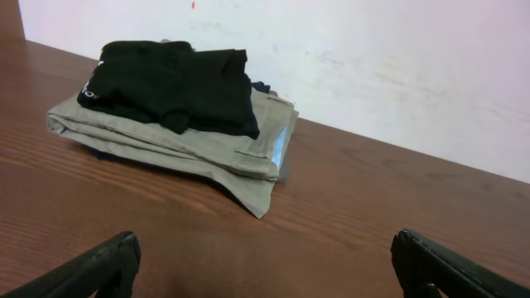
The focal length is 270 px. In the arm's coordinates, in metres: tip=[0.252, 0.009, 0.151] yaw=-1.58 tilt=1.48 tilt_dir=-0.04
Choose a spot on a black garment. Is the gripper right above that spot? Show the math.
Black garment: pixel (161, 83)
Where the gripper would land: below the picture
Gap right in the picture ≈ -0.114 m
Gap up in the picture ≈ 0.253 m
Picture right, in the arm's axes = (cos(yaw), sin(yaw)) = (cos(-1.58), sin(-1.58)) = (-0.009, -1.000)
Picture up, in the arm's axes = (-sin(yaw), cos(yaw)) = (1.000, -0.009)
Move = gap right × picture right + gap up × picture up = -0.114 × (-0.009, -1.000) + 0.253 × (1.000, -0.009) = (0.254, 0.112) m
New position = tip + move = (0.252, 0.009) + (0.254, 0.112) = (0.506, 0.121) m
Length of the move = √(0.254² + 0.112²) = 0.278 m
Lined up (within 0.02 m)? 0.278 ≥ 0.02, so no
